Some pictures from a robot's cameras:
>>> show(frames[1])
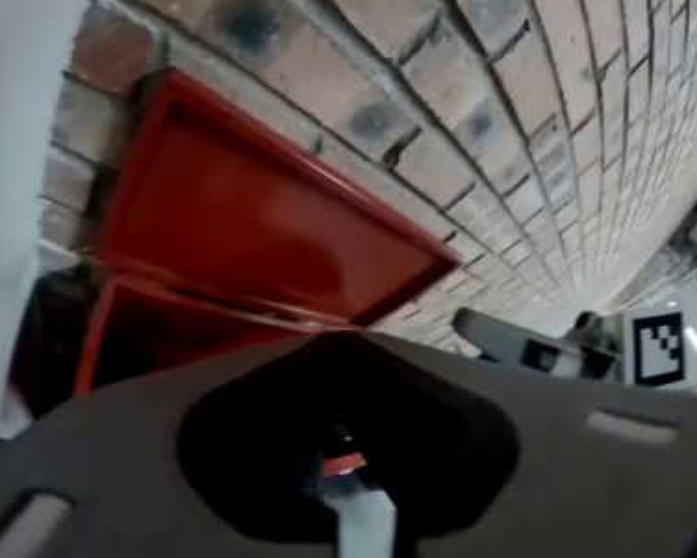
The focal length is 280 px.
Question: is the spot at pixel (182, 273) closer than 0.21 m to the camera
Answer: no

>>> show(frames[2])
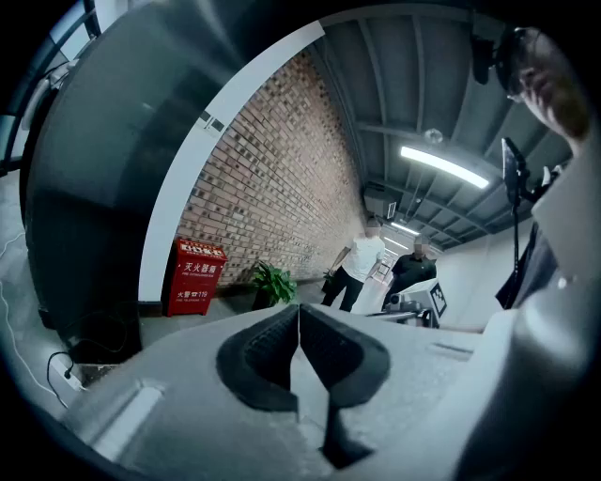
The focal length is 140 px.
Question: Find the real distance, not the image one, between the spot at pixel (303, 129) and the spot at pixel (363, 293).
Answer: 3.905 m

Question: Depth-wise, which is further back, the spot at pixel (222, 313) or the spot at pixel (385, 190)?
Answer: the spot at pixel (385, 190)

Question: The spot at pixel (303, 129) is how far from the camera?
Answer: 1.258 m

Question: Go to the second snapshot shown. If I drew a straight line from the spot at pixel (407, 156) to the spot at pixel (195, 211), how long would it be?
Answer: 2.417 m

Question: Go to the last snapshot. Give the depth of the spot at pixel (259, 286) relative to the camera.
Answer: 1.331 m

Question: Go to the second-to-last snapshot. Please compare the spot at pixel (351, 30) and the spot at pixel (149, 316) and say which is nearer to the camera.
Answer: the spot at pixel (351, 30)

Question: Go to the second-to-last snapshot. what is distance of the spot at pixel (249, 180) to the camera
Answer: 0.195 m

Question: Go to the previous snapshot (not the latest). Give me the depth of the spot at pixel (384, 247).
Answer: 0.306 m

